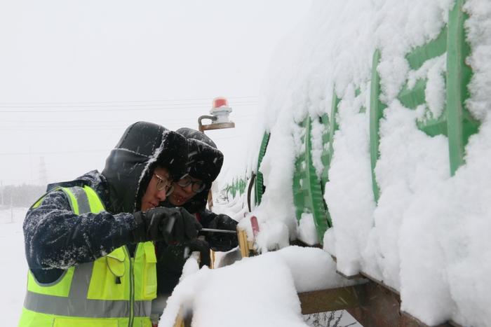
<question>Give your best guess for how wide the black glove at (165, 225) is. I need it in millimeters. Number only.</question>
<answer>96</answer>
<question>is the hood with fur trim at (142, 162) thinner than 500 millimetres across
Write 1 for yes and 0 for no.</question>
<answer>1</answer>
